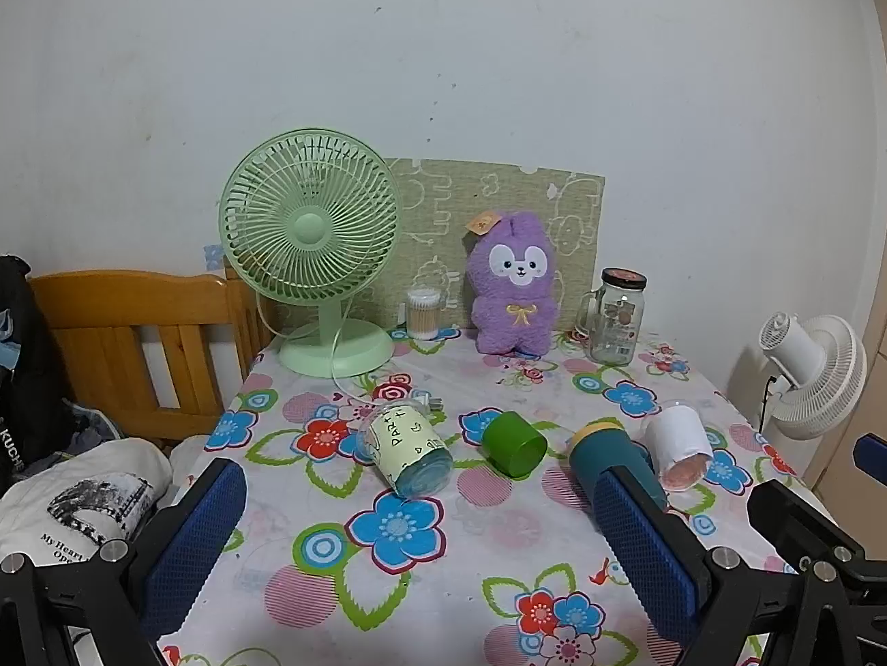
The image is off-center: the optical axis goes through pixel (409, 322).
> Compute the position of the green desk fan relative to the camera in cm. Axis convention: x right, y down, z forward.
-11.8, -14.6, 43.5
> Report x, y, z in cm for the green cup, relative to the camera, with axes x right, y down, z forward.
9.1, 9.8, 38.1
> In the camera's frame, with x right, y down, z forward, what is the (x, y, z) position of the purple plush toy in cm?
14.5, -11.6, 61.0
